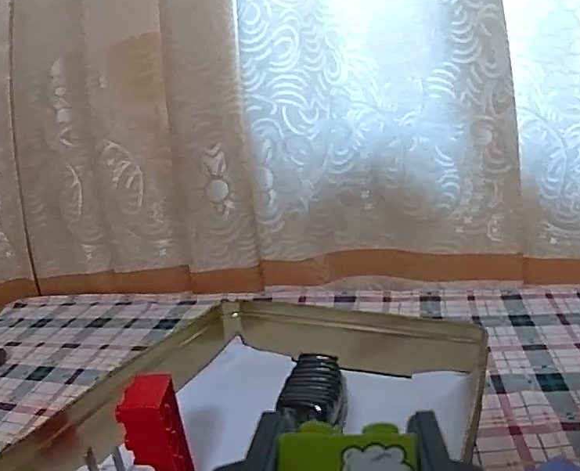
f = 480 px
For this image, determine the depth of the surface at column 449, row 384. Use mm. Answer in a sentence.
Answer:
From the lens, the surface at column 449, row 384 is about 285 millimetres away.
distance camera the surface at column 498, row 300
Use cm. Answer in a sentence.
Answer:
The z-distance from the camera to the surface at column 498, row 300 is 43.7 centimetres.
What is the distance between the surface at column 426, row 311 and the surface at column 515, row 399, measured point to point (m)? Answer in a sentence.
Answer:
From the surface at column 426, row 311 to the surface at column 515, row 399 it is 0.163 metres.
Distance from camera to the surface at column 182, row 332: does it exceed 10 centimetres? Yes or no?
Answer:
yes
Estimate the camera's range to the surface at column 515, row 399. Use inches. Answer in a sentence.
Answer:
Along the camera's viewing axis, the surface at column 515, row 399 is 10.8 inches out.
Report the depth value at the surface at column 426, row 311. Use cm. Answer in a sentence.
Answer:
The surface at column 426, row 311 has a depth from the camera of 43.2 centimetres.
